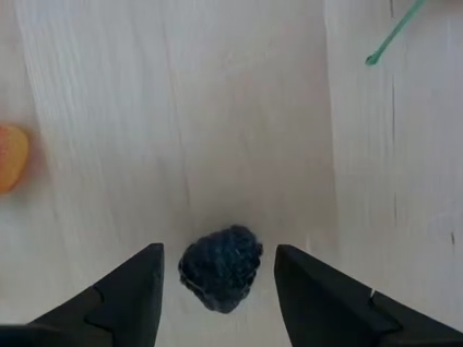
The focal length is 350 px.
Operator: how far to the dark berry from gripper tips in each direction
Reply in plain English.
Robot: Estimate: 0.0cm to the right, 0.0cm down and 0.4cm back.
